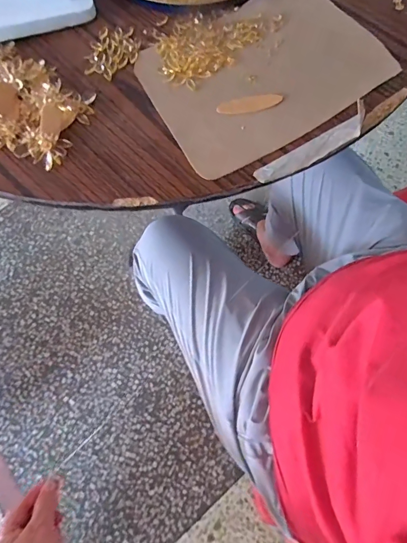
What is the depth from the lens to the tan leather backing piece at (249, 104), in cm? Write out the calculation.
Edges: (216, 109), (283, 100)
Physical span across the view ≈ 7.2 cm
Span in the image = √((283 − 216)² + (109 − 100)²) = 68 px
Focal length ≈ 370 px
Distance = focal length × physical span ÷ span in the image = 370 × 7.2 ÷ 68 = 39.2 cm
